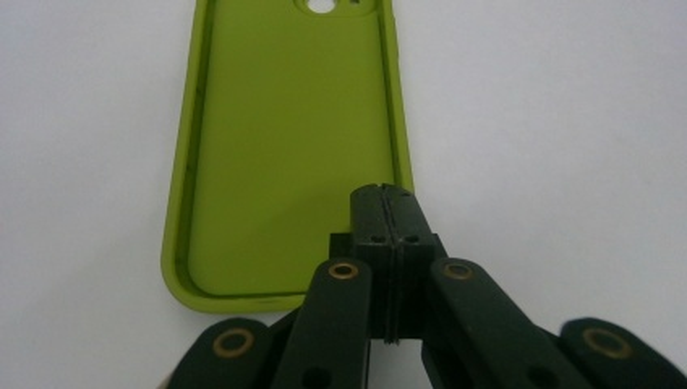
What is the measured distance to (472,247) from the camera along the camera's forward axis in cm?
11.8

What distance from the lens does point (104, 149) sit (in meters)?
0.124

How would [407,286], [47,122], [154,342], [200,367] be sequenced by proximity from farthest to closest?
[47,122], [154,342], [407,286], [200,367]

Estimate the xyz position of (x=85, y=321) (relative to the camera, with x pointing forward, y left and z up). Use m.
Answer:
(0.105, 0.078, -0.038)

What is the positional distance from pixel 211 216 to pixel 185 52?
0.070 metres

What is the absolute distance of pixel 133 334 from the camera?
10.4 centimetres

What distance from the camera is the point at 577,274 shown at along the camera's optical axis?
0.116m

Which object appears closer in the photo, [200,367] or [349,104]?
[200,367]

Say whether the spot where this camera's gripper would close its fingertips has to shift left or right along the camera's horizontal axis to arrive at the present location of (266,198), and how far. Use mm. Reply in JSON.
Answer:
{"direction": "left", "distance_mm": 36}

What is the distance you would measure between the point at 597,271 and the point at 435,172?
6.3cm

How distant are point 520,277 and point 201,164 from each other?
4.38 inches

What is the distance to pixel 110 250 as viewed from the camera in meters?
0.112

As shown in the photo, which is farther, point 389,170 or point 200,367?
point 389,170

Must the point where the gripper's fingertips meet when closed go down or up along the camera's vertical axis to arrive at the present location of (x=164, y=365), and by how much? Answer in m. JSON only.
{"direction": "down", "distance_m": 0.043}

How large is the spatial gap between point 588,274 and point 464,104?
0.243ft

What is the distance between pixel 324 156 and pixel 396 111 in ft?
0.106

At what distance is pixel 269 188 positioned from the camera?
0.120 meters

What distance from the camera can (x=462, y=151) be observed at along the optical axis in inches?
5.12

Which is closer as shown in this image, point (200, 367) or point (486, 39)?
point (200, 367)

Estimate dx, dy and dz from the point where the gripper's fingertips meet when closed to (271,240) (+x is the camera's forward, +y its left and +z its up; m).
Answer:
(0.000, 0.033, -0.007)

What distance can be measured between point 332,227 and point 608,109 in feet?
0.401

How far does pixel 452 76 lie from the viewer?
0.463 feet

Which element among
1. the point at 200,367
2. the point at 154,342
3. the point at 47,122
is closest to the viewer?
the point at 200,367

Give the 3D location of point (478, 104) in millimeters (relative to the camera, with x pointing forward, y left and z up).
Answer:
(137, -53, 35)

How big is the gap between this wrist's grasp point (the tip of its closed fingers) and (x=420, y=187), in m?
0.023

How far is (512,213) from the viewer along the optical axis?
0.403 ft

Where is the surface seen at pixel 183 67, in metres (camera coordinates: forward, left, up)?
(0.137, 0.063, 0.050)
